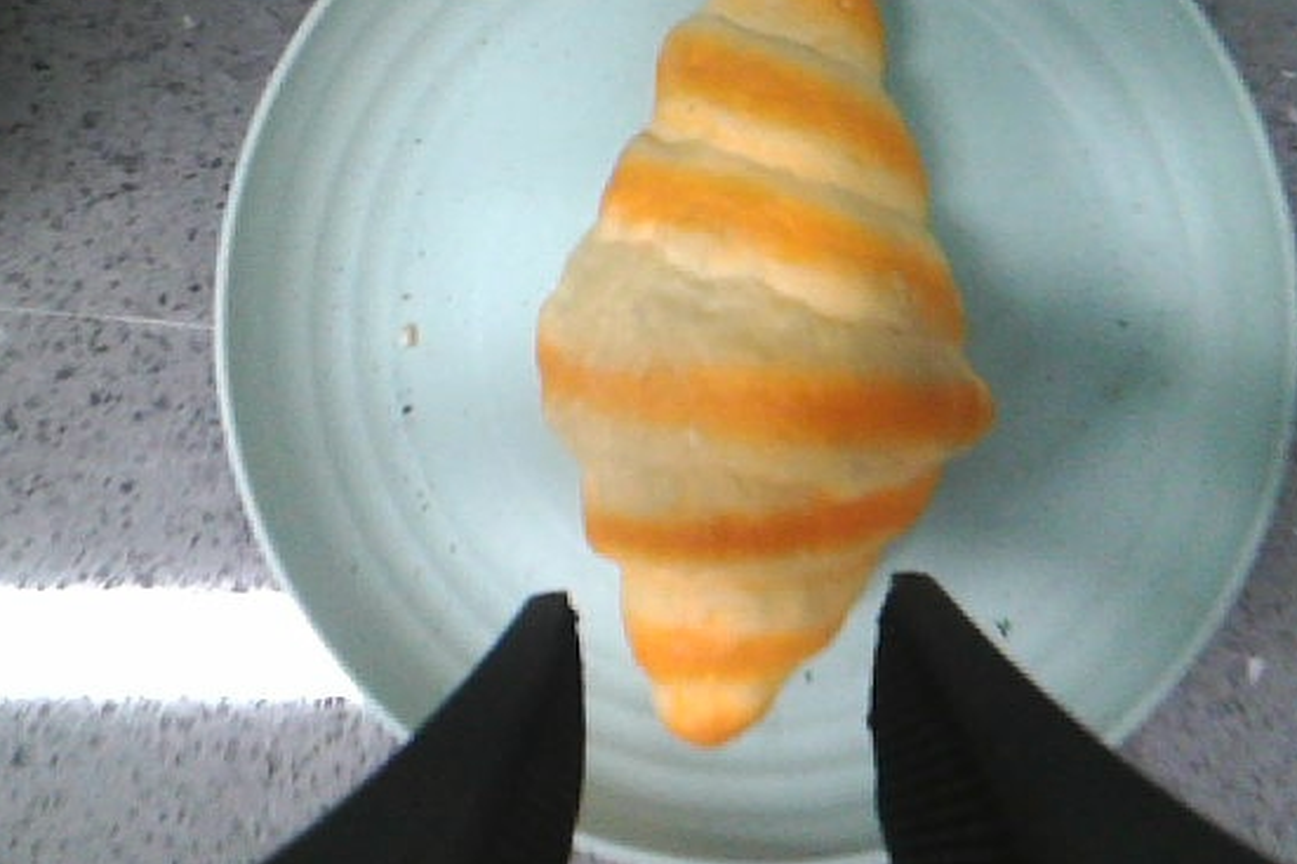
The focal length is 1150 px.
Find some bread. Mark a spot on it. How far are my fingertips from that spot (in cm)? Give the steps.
Where the fingertips would meet: at (743, 672), depth ≈ 11.7 cm
Bread: at (761, 384), depth ≈ 19.0 cm
Ahead = object depth - fingertip depth = 19.0 - 11.7 = 7.3 cm
Right of the fingertips ≈ 0.3 cm
Down from the fingertips ≈ -2.8 cm
Distance = √(ahead² + right² + down²) = √(7.3² + 0.3² + (-2.8)²) = 7.8 cm
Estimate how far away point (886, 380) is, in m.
0.196
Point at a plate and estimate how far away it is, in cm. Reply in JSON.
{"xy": [457, 95], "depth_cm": 23.3}
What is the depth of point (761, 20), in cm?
21.3
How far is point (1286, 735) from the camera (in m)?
0.255
